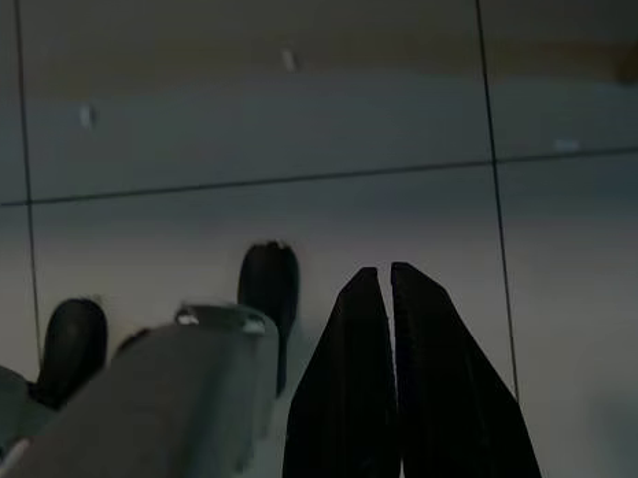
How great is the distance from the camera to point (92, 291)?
712 mm

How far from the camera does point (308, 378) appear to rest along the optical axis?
7.9 cm

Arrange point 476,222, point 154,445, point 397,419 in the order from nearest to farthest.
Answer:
point 397,419
point 154,445
point 476,222

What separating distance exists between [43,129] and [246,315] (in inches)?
20.83

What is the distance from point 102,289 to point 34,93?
0.28 metres

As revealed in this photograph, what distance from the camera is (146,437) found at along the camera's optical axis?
183mm

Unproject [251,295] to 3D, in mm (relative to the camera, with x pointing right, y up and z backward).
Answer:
(-81, -68, -678)

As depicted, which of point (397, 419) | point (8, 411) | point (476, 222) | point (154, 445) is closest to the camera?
point (397, 419)

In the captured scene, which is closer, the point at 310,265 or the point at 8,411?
the point at 8,411

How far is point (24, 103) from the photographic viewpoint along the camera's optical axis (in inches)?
29.09

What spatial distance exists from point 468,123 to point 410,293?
64.7 centimetres

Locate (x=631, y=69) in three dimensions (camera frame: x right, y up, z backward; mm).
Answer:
(397, 216, -684)

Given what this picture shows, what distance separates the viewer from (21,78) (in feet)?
2.44

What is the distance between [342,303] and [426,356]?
1.7cm

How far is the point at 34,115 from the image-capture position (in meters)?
0.74

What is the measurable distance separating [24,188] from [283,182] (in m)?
0.34

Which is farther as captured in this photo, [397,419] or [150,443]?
[150,443]

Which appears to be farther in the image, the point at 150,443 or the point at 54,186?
the point at 54,186

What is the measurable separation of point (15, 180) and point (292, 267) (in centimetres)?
38.3

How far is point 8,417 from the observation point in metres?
0.50

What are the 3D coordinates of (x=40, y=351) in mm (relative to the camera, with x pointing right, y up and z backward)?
(-355, -143, -717)

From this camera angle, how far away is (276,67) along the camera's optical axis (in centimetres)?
71.6

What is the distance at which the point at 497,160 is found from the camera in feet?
2.27
